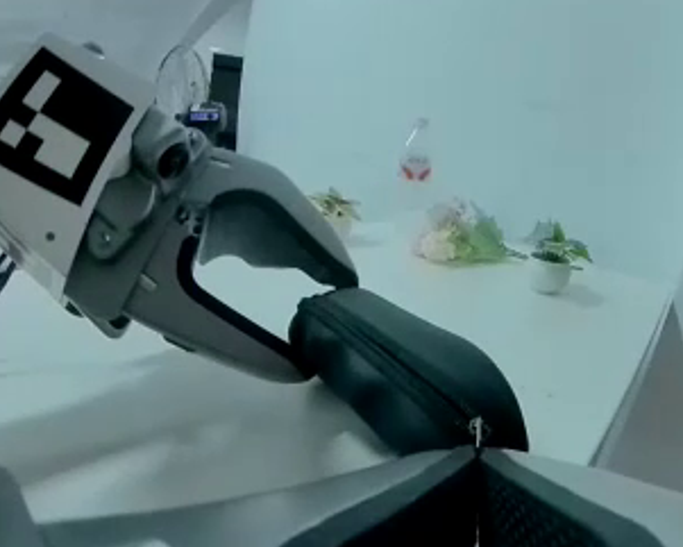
### For my depth test, please say which of point (180, 250) and the case @ (398, 359) is the farther object. Reply in plain English.
I think point (180, 250).

### Judging by depth only, is point (452, 355) nearer to the viewer than the bottle @ (418, 153)? Yes or no?
yes

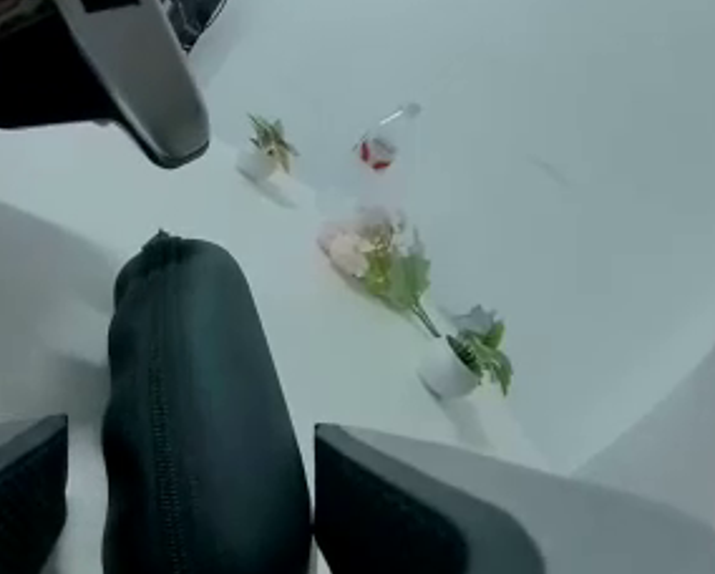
### For my depth test, please say which of the case @ (200, 469) and point (333, 139) is the farther object. Reply in plain English.
I think point (333, 139).

### Judging by depth only, is point (381, 356) nearer to the viewer than point (182, 336)? Yes or no?
no

